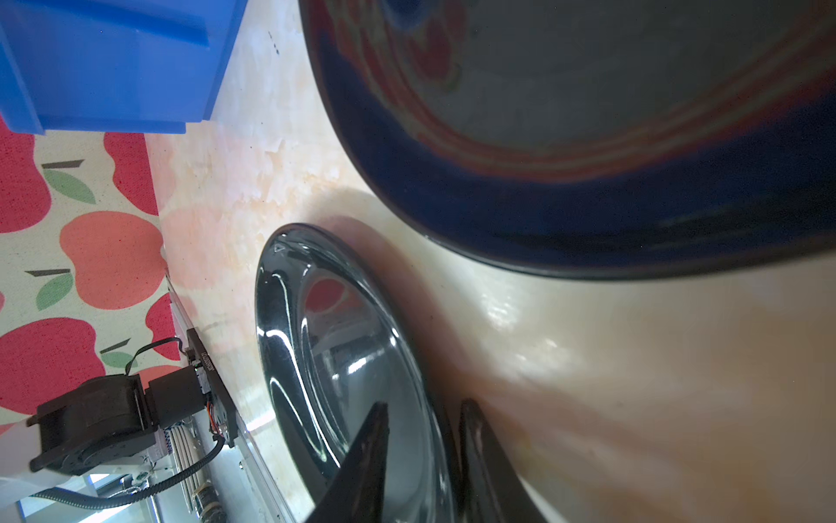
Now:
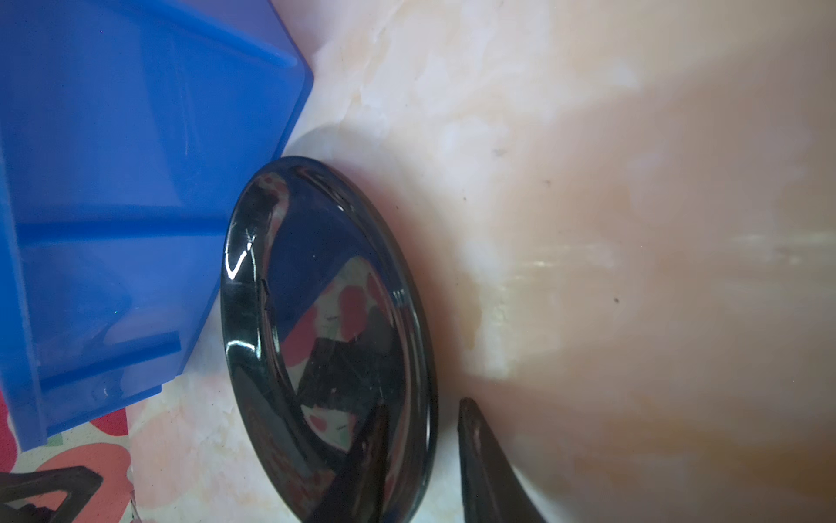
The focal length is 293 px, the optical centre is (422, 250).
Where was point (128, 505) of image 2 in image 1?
[164, 278]
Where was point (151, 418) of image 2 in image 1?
[179, 190]
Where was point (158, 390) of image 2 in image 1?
[182, 129]
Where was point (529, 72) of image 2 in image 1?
out of view
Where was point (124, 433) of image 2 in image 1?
[155, 212]
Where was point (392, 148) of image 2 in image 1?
out of view
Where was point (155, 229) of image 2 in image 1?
out of view
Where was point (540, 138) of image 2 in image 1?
out of view
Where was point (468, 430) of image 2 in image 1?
on the gripper
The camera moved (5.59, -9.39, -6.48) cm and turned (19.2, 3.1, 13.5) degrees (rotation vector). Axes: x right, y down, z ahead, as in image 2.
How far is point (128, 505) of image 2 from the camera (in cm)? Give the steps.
Same point in image 1: (164, 278)
Lens distortion: small, but non-square pixels can throw off triangulation
Depth ~ 58.6 cm
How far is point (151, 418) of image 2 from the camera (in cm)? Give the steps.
Same point in image 1: (179, 190)
Lens distortion: small, but non-square pixels can throw off triangulation
Depth ~ 40.3 cm
